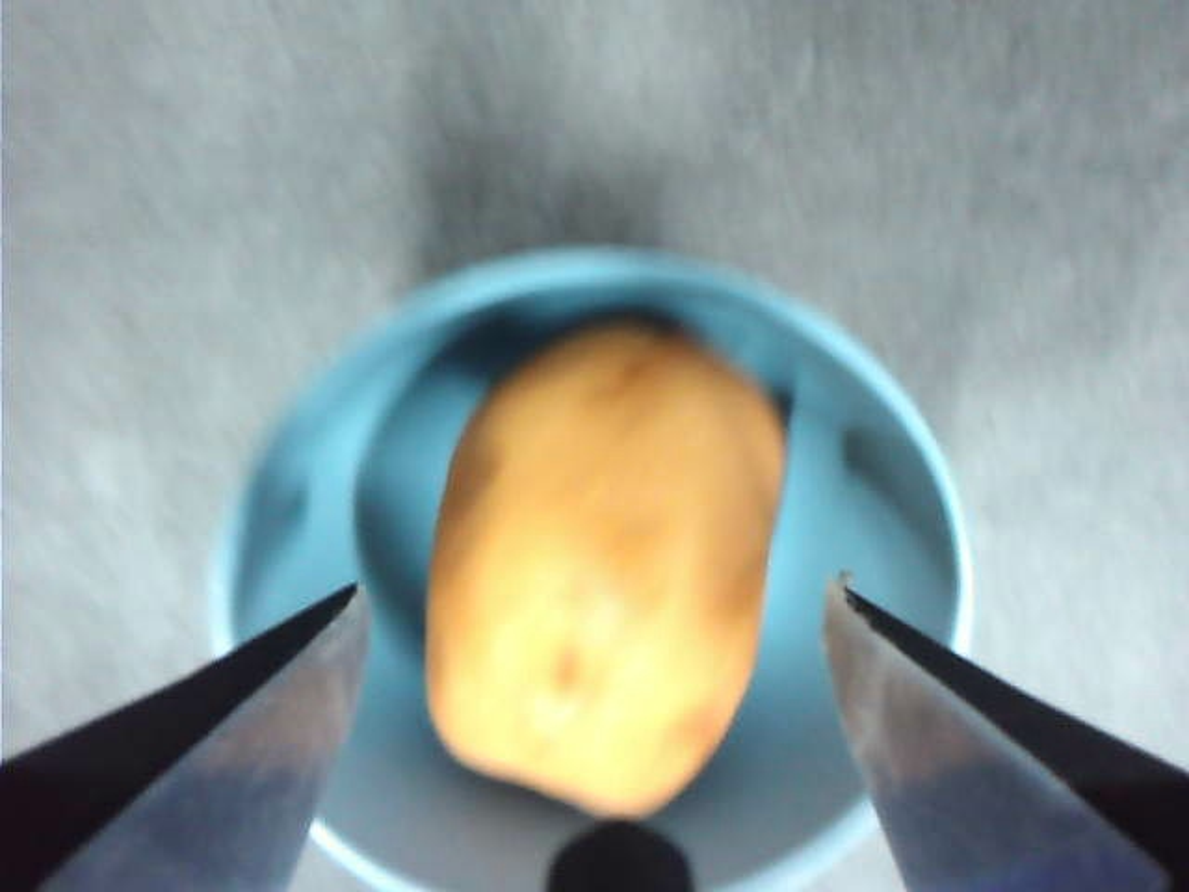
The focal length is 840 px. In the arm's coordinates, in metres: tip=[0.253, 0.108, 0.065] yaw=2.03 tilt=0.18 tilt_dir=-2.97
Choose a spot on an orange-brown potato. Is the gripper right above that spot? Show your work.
Orange-brown potato: at (606, 565)
Spot straight below the gripper: (608, 605)
Error right in the image ~ 0.000 m
Error up in the image ~ 0.007 m
Image right, in the arm's axes = (cos(yaw), sin(yaw)) = (cos(2.03), sin(2.03)) = (-0.443, 0.896)
Image up, in the arm's axes = (-sin(yaw), cos(yaw)) = (-0.896, -0.443)
Move = error right * image right + error up * image up = 0.000 * (-0.443, 0.896) + 0.007 * (-0.896, -0.443) = (-0.006, -0.003) m
Goal = tip + move = (0.253, 0.108) + (-0.006, -0.003) = (0.247, 0.105) m
Length of the move = sqrt((-0.006)**2 + (-0.003)**2) = 0.007 m
Lined up (within 0.02 m)? 0.007 < 0.02, so yes
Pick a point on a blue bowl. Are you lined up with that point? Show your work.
Blue bowl: at (890, 463)
Spot straight below the gripper: (608, 605)
Error right in the image ~ 0.048 m
Error up in the image ~ 0.021 m
Image right, in the arm's axes = (cos(yaw), sin(yaw)) = (cos(2.03), sin(2.03)) = (-0.443, 0.896)
Image up, in the arm's axes = (-sin(yaw), cos(yaw)) = (-0.896, -0.443)
Move = error right * image right + error up * image up = 0.048 * (-0.443, 0.896) + 0.021 * (-0.896, -0.443) = (-0.040, 0.034) m
Goal = tip + move = (0.253, 0.108) + (-0.040, 0.034) = (0.213, 0.142) m
Length of the move = sqrt((-0.040)**2 + 0.034**2) = 0.052 m
Lined up (within 0.02 m)? 0.052 >= 0.02, so no
